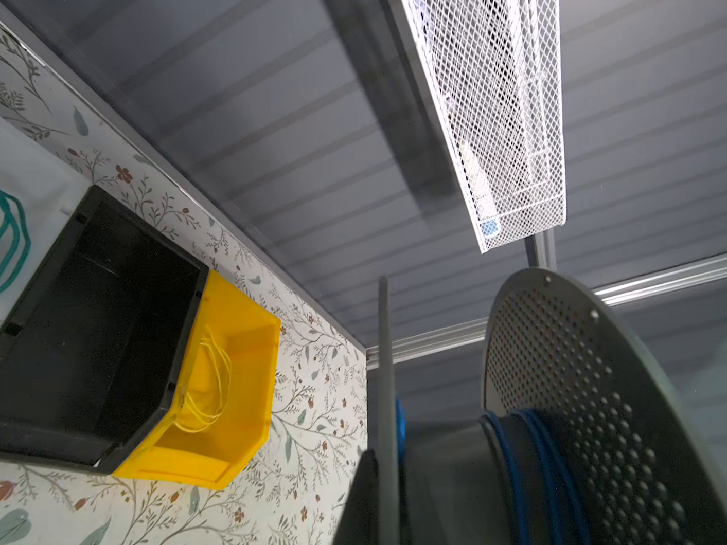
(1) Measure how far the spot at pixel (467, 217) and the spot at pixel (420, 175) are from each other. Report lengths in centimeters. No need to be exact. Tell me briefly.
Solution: I'd say 12 cm.
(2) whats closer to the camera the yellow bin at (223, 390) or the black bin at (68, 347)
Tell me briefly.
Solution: Pretty sure it's the black bin.
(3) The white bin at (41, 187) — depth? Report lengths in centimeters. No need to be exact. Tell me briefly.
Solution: 28 cm from the camera.
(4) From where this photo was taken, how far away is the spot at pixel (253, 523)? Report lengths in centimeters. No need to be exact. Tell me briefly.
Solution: Estimated at 44 cm.
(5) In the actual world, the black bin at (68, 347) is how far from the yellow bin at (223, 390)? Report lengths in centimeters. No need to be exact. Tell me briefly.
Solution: Roughly 16 cm.
